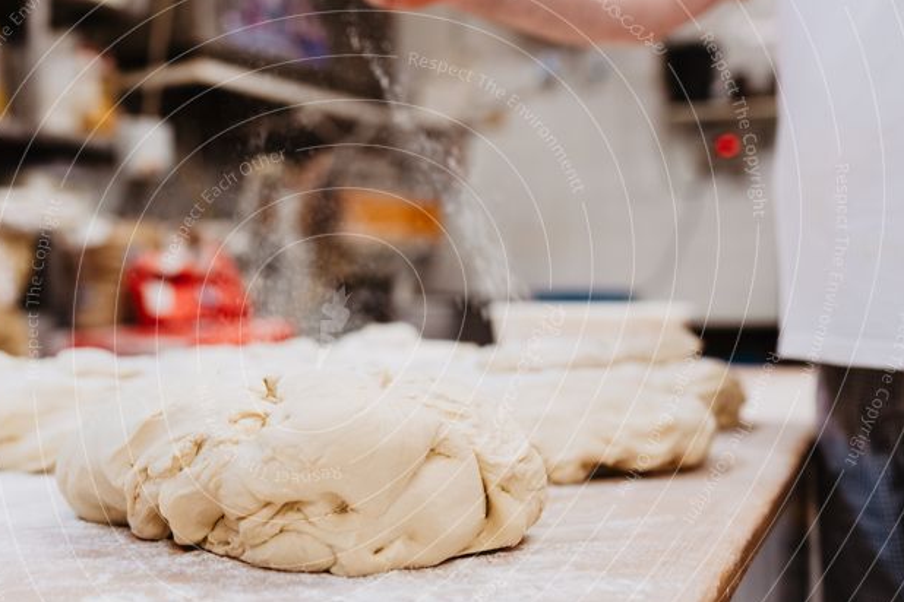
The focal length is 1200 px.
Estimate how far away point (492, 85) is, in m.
3.734
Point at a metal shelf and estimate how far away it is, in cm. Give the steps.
Position in the image: (277, 92)
Opposite edges: (125, 75), (452, 122)
Size in the image = √((452 − 125)² + (122 − 75)²) = 330 px
Actual size ≈ 81.5 cm
Depth = focal length × actual size ÷ size in the image = 1200 × 81.5 ÷ 330 = 296.4 cm
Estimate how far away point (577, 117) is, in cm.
376.2
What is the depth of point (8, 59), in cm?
274.3
